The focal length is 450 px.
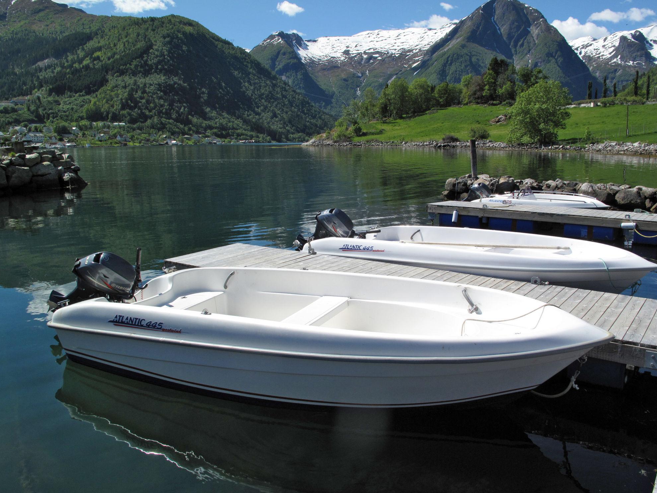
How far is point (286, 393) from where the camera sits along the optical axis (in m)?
5.30

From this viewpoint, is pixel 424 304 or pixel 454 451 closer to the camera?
pixel 454 451

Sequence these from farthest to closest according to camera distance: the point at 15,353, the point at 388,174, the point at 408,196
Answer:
the point at 388,174, the point at 408,196, the point at 15,353

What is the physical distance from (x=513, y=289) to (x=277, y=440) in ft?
15.3

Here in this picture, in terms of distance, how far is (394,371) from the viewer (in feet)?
15.7

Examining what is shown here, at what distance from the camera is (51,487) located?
4.72 metres

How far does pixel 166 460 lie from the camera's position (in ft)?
16.7

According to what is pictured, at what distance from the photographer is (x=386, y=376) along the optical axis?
4.84 m

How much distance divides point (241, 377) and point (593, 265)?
6.94 meters

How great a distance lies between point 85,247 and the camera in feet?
52.3

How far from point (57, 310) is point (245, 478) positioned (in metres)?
3.95

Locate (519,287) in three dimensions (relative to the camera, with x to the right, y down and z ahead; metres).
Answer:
(3.34, 0.71, 7.80)

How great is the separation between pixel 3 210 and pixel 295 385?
85.1 feet

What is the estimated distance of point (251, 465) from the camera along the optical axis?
4.96 metres

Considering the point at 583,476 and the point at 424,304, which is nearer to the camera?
the point at 583,476

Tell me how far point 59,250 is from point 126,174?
3096 cm

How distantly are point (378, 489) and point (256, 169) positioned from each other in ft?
154

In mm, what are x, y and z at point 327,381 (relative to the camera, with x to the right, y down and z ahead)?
(-17, 1530, 5071)

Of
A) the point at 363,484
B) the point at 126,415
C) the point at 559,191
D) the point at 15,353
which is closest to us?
the point at 363,484

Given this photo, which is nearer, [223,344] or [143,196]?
[223,344]

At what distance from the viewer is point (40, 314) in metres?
9.54

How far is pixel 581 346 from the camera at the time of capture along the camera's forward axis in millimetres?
4670

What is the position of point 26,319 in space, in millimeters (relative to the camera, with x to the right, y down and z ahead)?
(-6229, 1511, 9253)
